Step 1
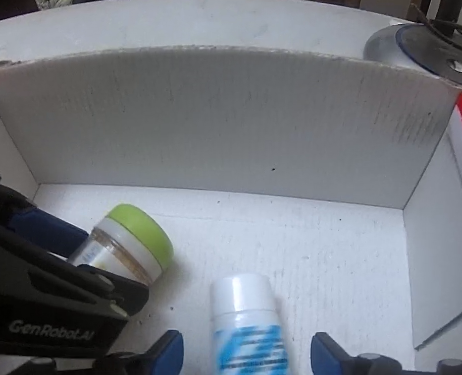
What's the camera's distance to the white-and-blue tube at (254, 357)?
Depth: 0.159 metres.

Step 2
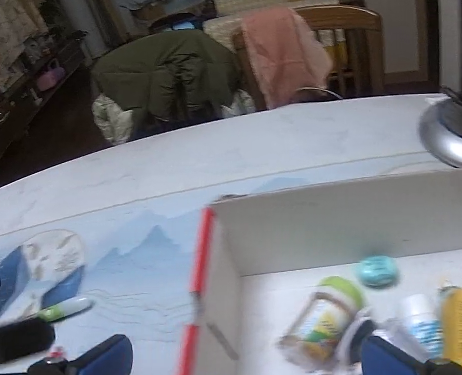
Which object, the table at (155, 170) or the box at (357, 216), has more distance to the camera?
The table is further away.

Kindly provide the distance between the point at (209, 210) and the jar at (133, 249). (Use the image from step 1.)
Around 0.083 metres.

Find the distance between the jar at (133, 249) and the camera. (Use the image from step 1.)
About 0.184 metres.

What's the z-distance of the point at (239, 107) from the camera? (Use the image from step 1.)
0.209 metres, roughly.

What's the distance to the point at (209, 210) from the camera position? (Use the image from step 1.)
Roughly 0.257 metres.

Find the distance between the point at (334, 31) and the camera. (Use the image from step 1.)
The depth is 0.421 metres.

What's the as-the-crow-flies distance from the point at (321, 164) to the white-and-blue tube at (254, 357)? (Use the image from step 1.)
Close to 0.126 metres.

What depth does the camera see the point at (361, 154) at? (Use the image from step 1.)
Depth: 0.220 metres.

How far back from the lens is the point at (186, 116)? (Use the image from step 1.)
Close to 0.218 metres.

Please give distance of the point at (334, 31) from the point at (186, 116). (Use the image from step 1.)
My estimate is 0.293 metres.

